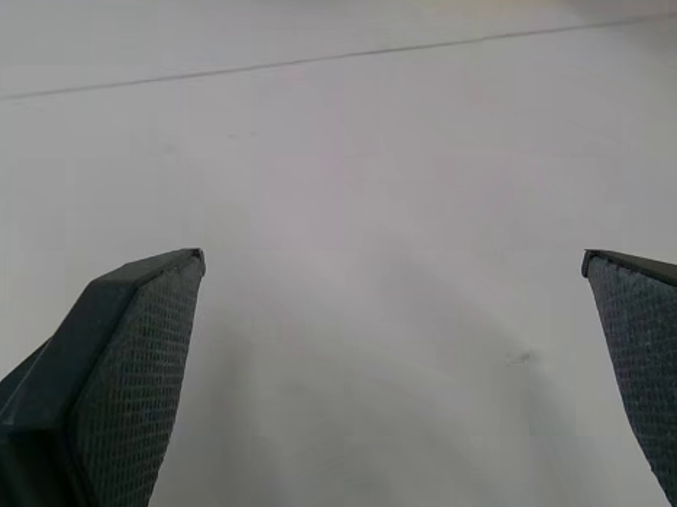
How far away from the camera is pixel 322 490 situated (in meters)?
0.124

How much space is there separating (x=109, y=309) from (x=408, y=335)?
0.097 m

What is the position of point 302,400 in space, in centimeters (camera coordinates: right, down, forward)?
(-0.9, 3.5, 13.9)

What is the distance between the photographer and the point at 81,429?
0.201 feet

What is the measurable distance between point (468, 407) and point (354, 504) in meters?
0.037

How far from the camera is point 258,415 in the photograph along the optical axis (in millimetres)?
133

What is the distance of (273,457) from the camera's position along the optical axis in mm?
127

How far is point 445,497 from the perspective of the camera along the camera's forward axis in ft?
0.415

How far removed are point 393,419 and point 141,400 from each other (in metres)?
0.077

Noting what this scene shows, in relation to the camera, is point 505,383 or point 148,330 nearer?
point 148,330

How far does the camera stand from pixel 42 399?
0.061 meters

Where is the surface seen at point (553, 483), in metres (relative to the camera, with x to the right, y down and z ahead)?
(0.046, 0.049, 0.124)

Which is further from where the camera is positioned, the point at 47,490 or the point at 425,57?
the point at 425,57

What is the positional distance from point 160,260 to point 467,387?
0.085 meters

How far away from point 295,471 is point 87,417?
0.071 m

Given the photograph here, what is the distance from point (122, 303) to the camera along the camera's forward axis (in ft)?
0.241

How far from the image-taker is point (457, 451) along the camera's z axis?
134 millimetres

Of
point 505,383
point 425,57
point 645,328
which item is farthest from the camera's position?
point 425,57

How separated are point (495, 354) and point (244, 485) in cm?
7.1

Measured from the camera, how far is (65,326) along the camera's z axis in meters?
0.071

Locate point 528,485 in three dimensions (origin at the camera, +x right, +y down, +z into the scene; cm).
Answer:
(4.1, 5.0, 12.5)

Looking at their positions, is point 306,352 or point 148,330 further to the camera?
point 306,352

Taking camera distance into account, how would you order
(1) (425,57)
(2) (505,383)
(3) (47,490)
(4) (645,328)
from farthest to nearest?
(1) (425,57) → (2) (505,383) → (4) (645,328) → (3) (47,490)
